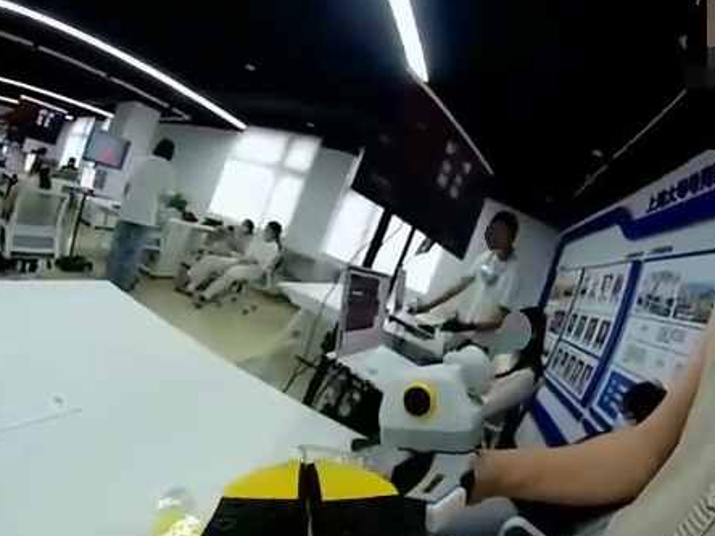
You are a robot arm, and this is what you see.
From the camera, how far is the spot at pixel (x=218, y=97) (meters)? Around 4.54 metres.
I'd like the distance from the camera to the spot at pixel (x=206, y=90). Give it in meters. Around 4.32 metres.
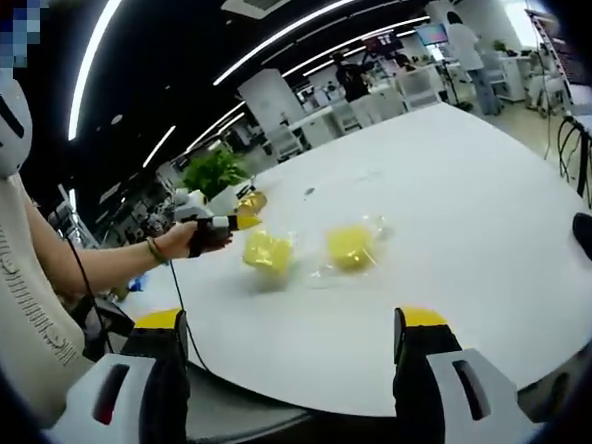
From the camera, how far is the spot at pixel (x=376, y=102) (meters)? Around 2.46 metres.
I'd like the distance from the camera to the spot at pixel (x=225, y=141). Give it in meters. Around 5.06 metres.
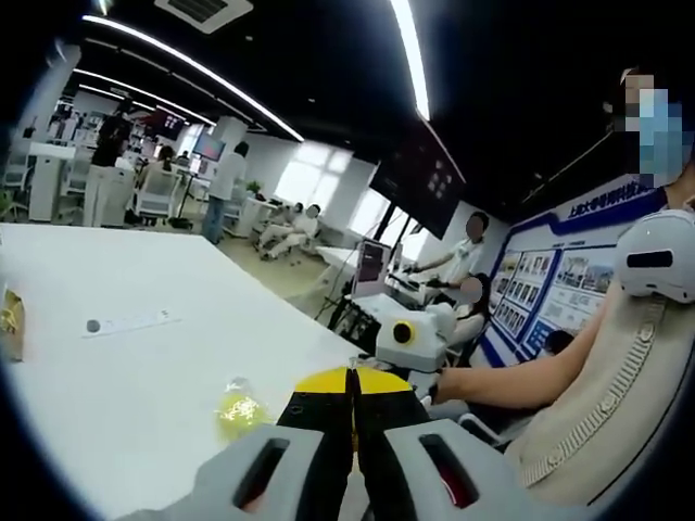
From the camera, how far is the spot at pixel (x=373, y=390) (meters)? Around 0.08 metres.
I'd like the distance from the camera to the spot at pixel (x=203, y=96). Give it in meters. Around 3.65 metres.
